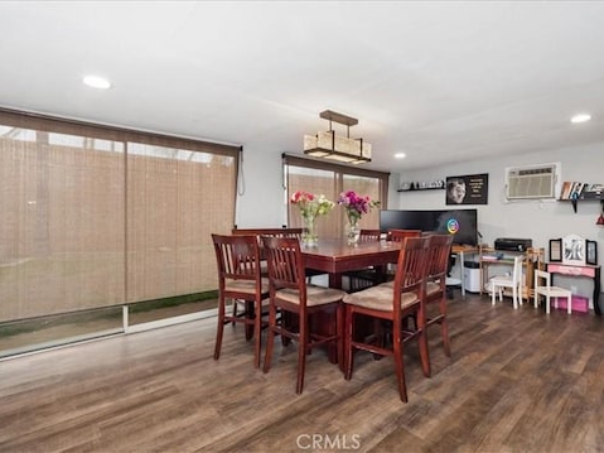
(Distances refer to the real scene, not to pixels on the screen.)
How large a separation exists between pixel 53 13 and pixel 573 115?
3.75m

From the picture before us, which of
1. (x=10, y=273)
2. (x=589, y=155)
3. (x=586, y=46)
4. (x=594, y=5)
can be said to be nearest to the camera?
(x=594, y=5)

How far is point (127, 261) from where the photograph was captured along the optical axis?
3.59 metres

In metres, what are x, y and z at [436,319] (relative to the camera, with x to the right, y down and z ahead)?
(1.03, 0.71, 2.48)

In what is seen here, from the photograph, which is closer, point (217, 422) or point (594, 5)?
point (594, 5)

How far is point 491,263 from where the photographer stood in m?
4.75

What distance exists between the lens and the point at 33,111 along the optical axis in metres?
3.13

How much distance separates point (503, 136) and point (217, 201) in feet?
11.2

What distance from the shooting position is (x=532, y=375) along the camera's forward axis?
2.27m

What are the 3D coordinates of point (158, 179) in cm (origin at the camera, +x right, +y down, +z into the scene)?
(-149, -49, 375)

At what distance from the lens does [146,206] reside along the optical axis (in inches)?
145

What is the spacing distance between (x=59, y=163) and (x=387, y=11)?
3.09 m

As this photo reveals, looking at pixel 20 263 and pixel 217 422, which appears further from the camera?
pixel 20 263

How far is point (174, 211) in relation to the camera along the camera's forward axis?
3.84 meters

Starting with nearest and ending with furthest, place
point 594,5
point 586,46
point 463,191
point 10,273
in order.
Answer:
1. point 594,5
2. point 586,46
3. point 10,273
4. point 463,191

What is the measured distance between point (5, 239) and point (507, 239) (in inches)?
223

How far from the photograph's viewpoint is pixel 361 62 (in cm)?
199

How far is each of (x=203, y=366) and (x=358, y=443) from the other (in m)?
1.46

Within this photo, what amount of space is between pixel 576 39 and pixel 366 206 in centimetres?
189

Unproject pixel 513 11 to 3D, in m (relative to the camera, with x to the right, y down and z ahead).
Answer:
(0.96, -0.97, 1.44)

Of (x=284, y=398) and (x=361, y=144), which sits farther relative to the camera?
(x=361, y=144)

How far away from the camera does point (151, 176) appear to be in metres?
3.72

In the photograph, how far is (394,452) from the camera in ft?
5.27
